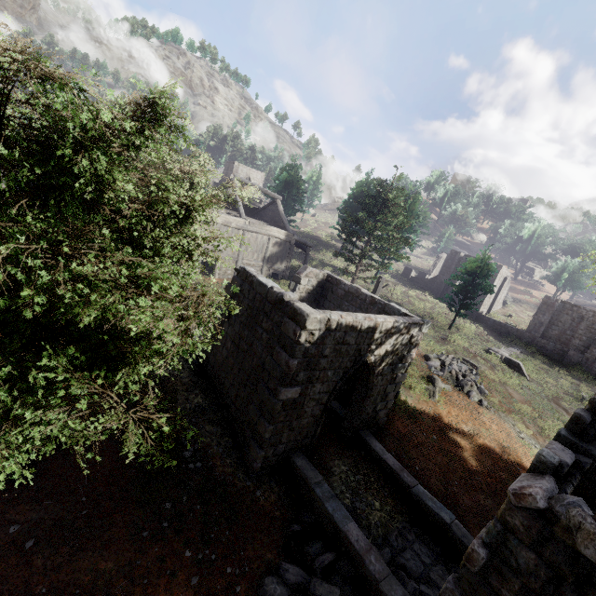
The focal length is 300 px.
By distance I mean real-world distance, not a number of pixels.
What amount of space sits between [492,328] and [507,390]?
1615 centimetres

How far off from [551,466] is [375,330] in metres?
5.42

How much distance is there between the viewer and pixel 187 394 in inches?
410

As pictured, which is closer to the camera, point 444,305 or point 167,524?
point 167,524

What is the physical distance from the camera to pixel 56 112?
3785 mm

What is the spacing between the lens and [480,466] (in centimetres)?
1257

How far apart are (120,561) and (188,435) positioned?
14.2 ft

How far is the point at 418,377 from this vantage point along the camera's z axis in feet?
52.7

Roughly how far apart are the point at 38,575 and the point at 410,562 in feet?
26.8

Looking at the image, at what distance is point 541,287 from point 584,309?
46640mm

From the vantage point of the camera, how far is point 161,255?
18.6 feet

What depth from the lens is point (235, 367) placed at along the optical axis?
9.90 metres

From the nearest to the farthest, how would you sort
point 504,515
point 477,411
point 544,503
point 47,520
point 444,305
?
point 544,503 < point 504,515 < point 47,520 < point 477,411 < point 444,305

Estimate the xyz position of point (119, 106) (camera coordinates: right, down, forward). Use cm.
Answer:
(-683, -732, 1141)

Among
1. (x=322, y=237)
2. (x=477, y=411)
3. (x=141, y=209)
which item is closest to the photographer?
(x=141, y=209)

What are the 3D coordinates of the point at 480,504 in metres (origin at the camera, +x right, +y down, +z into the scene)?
(6.63, 7.48, 10.80)

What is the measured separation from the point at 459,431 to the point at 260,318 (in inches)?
460

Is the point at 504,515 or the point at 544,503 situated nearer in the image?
the point at 544,503

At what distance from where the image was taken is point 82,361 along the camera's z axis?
3.88m

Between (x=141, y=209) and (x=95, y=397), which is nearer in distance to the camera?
(x=95, y=397)

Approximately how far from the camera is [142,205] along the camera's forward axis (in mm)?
5742

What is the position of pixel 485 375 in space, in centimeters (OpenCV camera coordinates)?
(1347, 558, 2139)

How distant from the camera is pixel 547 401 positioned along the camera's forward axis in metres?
21.5
